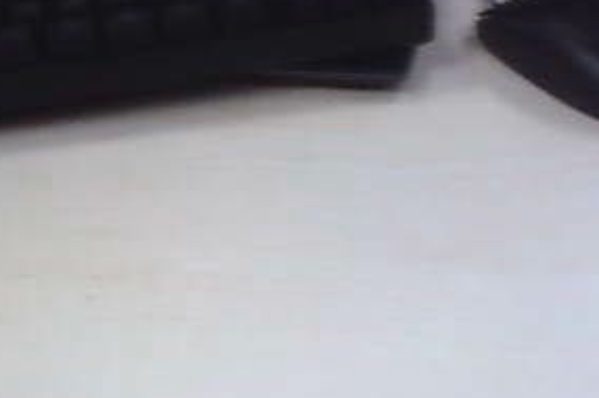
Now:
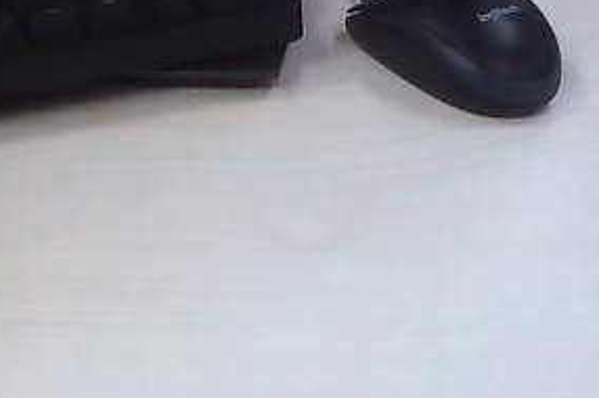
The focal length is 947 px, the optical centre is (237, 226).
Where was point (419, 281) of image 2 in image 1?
[554, 295]
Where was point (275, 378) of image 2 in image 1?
[405, 385]
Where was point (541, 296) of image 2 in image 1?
out of view
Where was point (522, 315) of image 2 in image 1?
out of view
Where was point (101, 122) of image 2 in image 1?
[225, 119]
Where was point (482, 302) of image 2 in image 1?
out of view
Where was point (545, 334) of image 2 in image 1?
out of view
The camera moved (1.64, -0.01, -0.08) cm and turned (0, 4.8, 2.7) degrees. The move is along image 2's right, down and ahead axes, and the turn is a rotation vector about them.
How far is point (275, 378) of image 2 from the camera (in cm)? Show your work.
In image 1: (405, 385)
Lens distortion: small
Corrected for the turn = (405, 385) rotated by (0, -4.8, -2.7) degrees = (331, 377)
Parallax in x = 331 − 275 = 56 px
Pixels from centre = 331 − 237 = 94 px
Depth = (focal length × move right − pixels from centre × move ahead) / parallax = (947 × 1.64 − 94 × (-0.08)) / 56 = (1553.08 − (-7.52)) / 56 = 1560.6 / 56 = 27.9 cm
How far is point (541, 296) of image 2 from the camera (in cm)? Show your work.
In image 1: out of view, so can't triangulate
Depth by eye ≈ 30.8 cm
